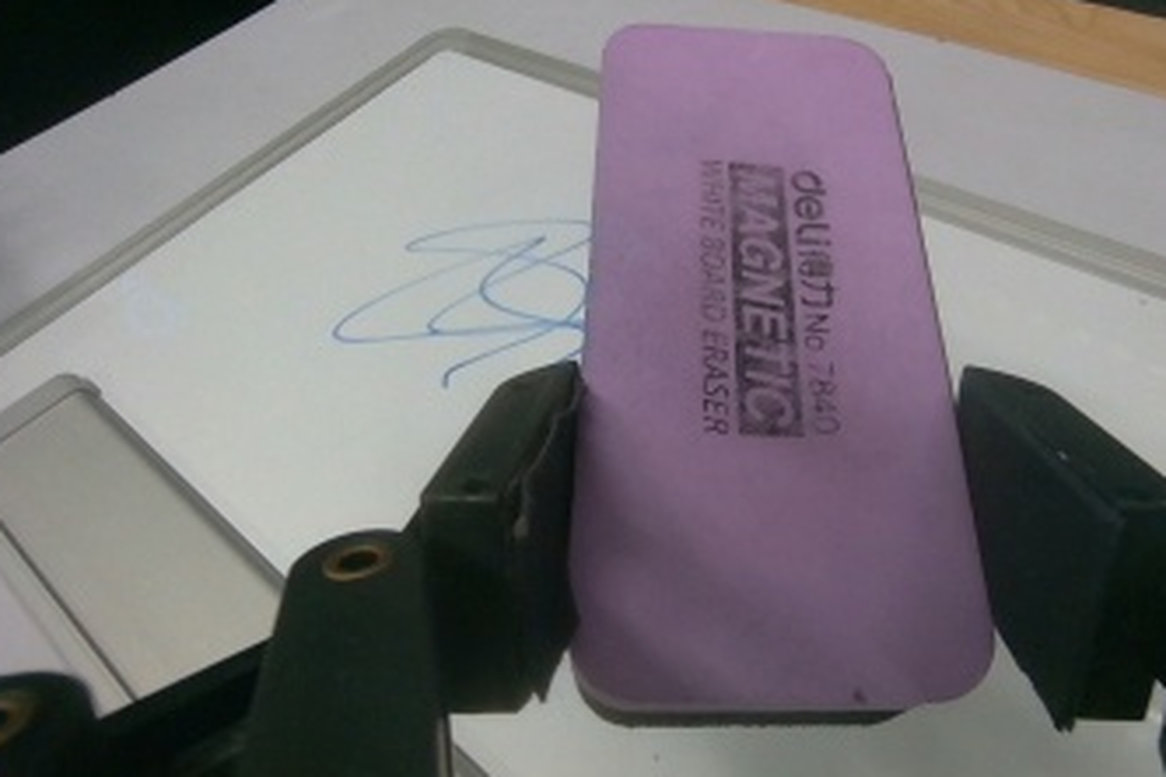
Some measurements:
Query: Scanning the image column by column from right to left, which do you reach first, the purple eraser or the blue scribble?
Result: The purple eraser.
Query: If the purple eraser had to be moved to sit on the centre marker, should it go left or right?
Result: Left.
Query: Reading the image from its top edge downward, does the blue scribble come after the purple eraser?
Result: No.
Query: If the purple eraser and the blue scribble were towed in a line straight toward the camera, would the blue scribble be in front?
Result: No.
